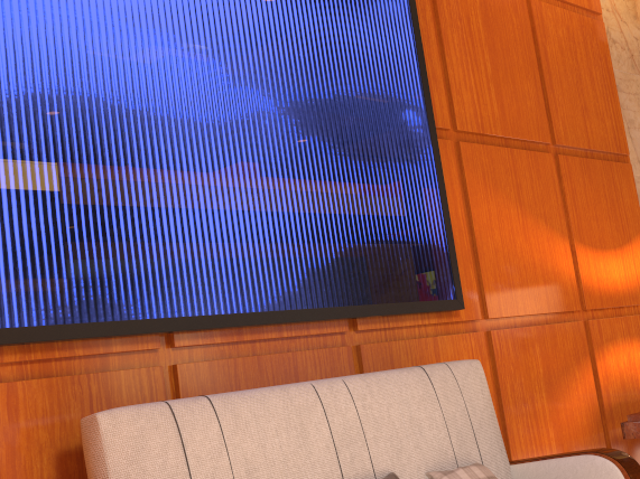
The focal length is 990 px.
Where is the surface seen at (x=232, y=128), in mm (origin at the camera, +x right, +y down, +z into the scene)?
(-279, -356, 3163)

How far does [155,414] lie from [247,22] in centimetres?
142

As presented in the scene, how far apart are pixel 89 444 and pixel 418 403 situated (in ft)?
3.81

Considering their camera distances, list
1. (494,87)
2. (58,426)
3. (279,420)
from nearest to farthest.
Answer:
(58,426)
(279,420)
(494,87)

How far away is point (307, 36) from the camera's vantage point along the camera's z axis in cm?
351

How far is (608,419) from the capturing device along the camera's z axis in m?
4.57

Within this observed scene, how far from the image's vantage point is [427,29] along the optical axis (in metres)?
4.15

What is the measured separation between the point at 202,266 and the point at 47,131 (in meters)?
0.61

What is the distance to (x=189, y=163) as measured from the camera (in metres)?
3.01

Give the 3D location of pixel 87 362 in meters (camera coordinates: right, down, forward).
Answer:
(-0.63, 0.33, 2.71)

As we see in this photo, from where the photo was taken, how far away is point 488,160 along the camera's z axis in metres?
4.28

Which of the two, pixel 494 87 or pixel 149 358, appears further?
pixel 494 87

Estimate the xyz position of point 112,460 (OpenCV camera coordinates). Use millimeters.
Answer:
(-495, 528, 2393)

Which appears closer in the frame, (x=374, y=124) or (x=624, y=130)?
(x=374, y=124)

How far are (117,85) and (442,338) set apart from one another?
1.63 m

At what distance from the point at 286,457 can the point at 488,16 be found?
2568mm

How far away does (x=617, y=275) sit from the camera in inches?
193

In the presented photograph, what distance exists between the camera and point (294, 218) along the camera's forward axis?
10.8 feet

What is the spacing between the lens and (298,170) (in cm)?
335

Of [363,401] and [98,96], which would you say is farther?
[363,401]

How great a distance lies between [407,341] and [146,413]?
138 centimetres

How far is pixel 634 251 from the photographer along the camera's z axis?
5096 millimetres

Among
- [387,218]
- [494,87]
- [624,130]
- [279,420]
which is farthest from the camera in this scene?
[624,130]
